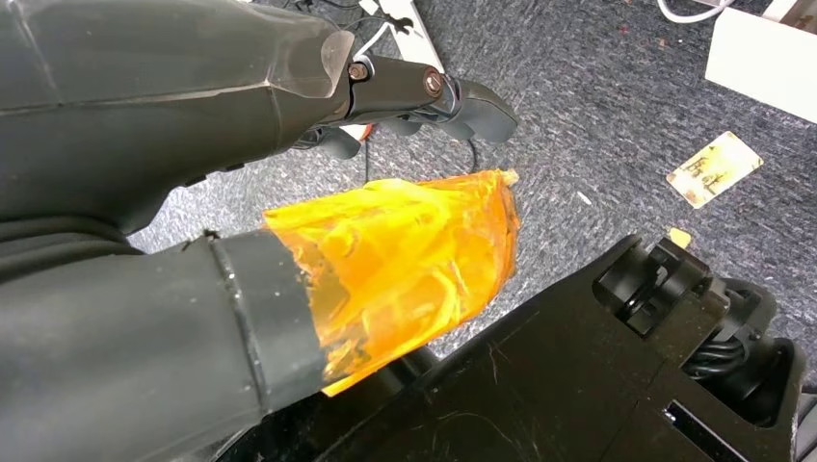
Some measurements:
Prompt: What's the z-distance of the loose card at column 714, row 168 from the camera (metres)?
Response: about 0.469 m

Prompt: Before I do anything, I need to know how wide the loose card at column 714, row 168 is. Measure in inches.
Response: about 2.0 in

